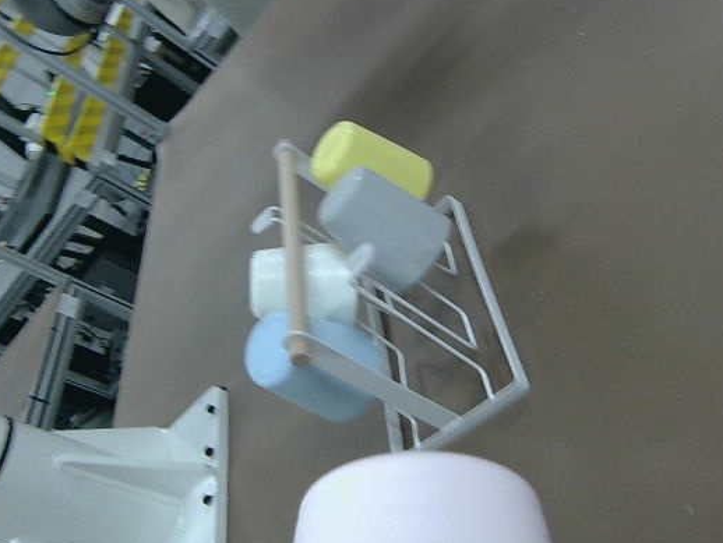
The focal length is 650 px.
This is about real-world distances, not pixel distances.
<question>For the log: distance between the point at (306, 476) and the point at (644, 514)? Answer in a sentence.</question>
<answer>The point at (644, 514) lies at a distance from the point at (306, 476) of about 33.8cm.</answer>
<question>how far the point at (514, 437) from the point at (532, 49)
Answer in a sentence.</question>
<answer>The vector from the point at (514, 437) to the point at (532, 49) has a length of 40.9cm.</answer>
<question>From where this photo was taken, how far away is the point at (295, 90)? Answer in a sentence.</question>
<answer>The distance from the camera to the point at (295, 90) is 115.2cm.</answer>
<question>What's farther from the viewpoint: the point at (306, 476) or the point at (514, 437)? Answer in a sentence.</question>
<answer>Given the point at (306, 476) and the point at (514, 437), the farther one from the lens is the point at (306, 476).</answer>
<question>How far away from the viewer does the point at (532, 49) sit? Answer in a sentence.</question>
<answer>In camera coordinates, the point at (532, 49) has a depth of 66.7cm.</answer>
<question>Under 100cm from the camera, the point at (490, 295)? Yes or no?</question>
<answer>yes</answer>
